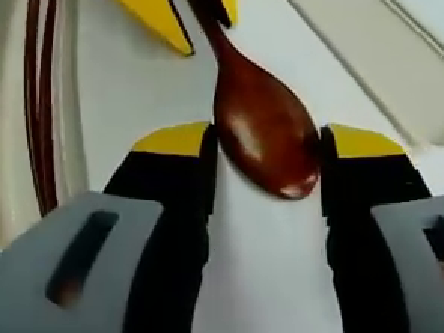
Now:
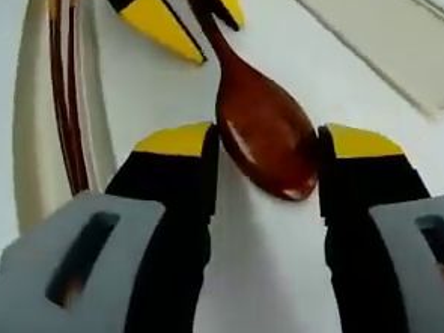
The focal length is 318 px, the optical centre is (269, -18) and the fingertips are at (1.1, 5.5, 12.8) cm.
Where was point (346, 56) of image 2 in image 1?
[338, 70]
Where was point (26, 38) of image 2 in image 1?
out of view
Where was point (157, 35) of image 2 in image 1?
[147, 19]
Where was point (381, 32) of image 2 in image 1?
[375, 53]
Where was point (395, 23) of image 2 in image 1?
[389, 46]
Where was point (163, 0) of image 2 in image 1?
out of view
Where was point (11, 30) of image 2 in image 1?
out of view
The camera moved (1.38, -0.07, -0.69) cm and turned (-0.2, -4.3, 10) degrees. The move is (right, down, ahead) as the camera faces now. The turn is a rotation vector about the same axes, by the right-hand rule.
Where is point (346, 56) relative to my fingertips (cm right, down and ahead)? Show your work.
Same point in image 1: (338, 70)
Lens distortion: small
Without the rotation = (338, 70) rotated by (0.2, 4.3, -10) degrees = (378, 55)
Shift in x = 378 - 346 = 32 px
Pixels from centre = 378 - 269 = 109 px
Depth = (focal length × move right - pixels from centre × move ahead) / shift = (318 × 1.38 - 109 × (-0.69)) / 32 = (438.84 - (-75.21)) / 32 = 514.05 / 32 = 16.1 cm
Right of the camera ≈ 4.1 cm
Down from the camera ≈ 3.9 cm
Offset = (right, down, depth) - fingertips = (4.1, 3.9, 16.1) - (1.1, 5.5, 12.8) = (3.0, -1.6, 3.3) cm
Is that point where the fingertips would close? no
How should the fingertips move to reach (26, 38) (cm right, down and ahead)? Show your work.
Same point in image 1: out of view, so can't triangulate
Depth by eye ≈ 17.3 cm
Right of the camera ≈ -17.1 cm
Down from the camera ≈ 3.9 cm
Offset = (right, down, depth) - fingertips = (-17.1, 3.9, 17.3) - (1.1, 5.5, 12.8) = (-18.2, -1.6, 4.5) cm
Is that point where the fingertips would close? no
